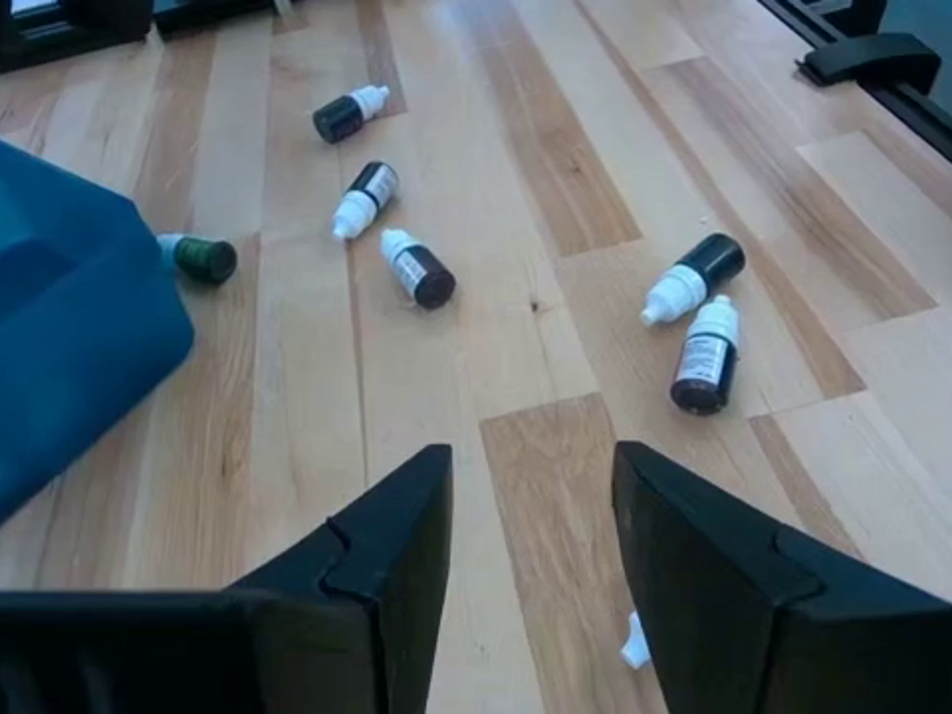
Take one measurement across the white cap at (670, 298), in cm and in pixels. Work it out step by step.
True span ≈ 2.8 cm
Opposite edges: (646, 324), (697, 272)
Span in pixels = √((697 - 646)² + (324 - 272)²) = 73 px
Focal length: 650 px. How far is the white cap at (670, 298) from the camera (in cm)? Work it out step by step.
Distance = focal length × true span / span in pixels = 650 × 2.8 / 73 = 24.9 cm
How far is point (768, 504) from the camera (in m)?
0.200
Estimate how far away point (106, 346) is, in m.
0.242
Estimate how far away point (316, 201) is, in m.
0.339
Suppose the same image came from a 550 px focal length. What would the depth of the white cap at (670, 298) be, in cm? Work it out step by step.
Distance = focal length × true span / span in pixels = 550 × 2.8 / 73 = 21.1 cm
